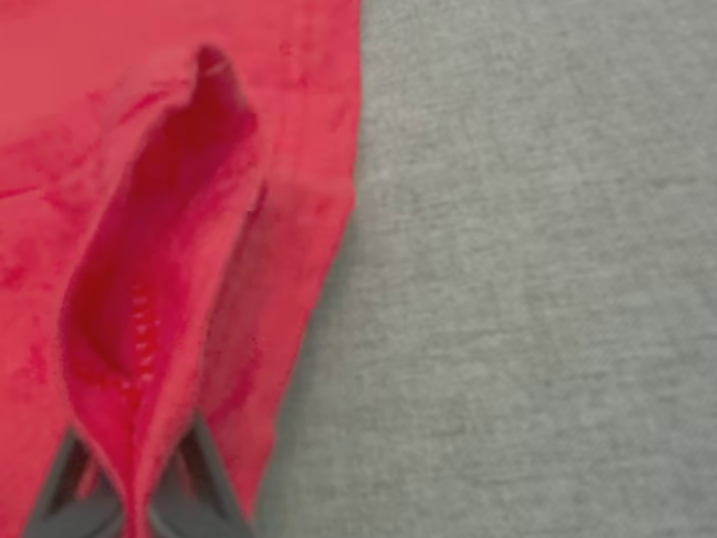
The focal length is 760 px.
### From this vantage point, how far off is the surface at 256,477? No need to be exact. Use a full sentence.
The depth of the surface at 256,477 is 12 centimetres.

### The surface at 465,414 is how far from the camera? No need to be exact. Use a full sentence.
The distance from the camera to the surface at 465,414 is 13 centimetres.

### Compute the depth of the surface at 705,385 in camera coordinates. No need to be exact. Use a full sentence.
The surface at 705,385 has a depth from the camera of 13 centimetres.

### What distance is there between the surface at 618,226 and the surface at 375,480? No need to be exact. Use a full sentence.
Going straight from the surface at 618,226 to the surface at 375,480 covers 7 centimetres.

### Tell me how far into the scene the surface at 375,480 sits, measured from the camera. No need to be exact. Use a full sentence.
Measured from the camera, the surface at 375,480 is 12 centimetres away.

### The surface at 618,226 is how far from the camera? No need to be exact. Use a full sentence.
The camera is separated from the surface at 618,226 by 15 centimetres.

